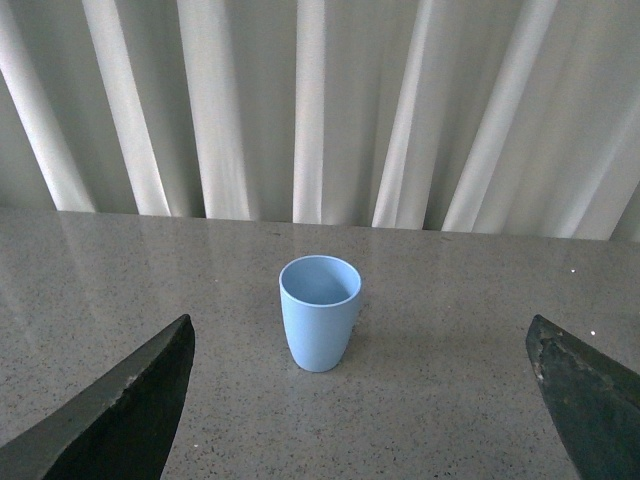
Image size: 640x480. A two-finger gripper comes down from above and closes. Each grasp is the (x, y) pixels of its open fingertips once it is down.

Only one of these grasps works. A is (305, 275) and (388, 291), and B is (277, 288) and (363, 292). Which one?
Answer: B

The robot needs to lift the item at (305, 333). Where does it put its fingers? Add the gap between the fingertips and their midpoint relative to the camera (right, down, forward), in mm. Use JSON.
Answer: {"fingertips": [[273, 300], [365, 303]], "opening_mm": 90, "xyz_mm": [0, 55, 393]}

